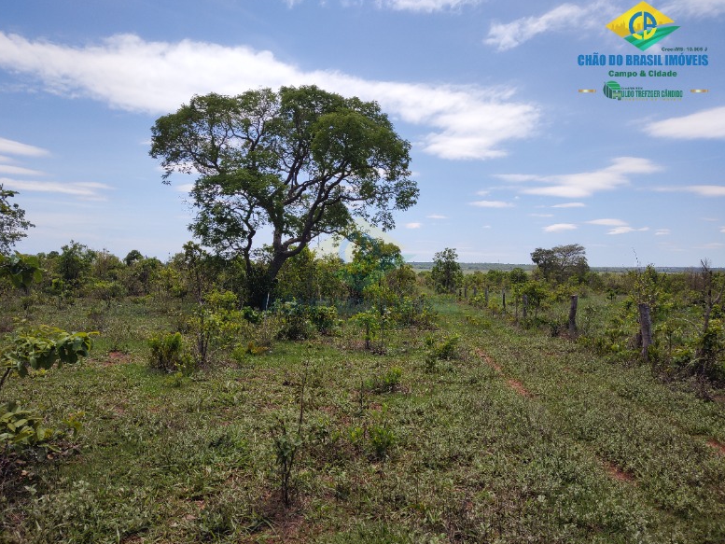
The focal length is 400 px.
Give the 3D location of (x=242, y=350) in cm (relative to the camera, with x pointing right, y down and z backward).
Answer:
(-329, 214, -1076)

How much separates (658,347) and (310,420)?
33.7 ft

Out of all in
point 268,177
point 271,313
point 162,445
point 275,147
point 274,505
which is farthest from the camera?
point 275,147

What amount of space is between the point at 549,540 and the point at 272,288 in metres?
17.9

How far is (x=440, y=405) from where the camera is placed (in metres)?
7.84

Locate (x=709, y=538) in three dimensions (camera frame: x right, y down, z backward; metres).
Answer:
(3.66, 2.82, -4.18)

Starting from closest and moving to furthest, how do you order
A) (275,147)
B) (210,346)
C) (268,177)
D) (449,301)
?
(210,346), (268,177), (275,147), (449,301)

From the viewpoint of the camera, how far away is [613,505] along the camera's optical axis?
15.2ft

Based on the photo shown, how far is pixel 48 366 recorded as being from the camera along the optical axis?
3.39 m

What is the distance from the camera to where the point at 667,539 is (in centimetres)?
409

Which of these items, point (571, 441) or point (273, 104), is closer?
point (571, 441)

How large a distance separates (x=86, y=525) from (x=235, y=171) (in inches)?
719

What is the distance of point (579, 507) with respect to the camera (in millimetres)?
4606

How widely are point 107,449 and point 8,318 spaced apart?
42.0 feet

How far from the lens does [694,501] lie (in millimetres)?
4736

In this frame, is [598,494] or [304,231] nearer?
[598,494]

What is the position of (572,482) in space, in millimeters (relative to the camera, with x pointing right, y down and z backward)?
(2750, 2763, -5181)

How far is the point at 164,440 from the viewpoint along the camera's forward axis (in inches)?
228

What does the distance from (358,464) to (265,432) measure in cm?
175

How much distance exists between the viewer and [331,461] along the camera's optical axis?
5580 mm

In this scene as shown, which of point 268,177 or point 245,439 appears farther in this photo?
point 268,177

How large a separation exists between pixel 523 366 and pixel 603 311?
45.7 feet

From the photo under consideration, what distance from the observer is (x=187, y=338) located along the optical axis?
13271 millimetres
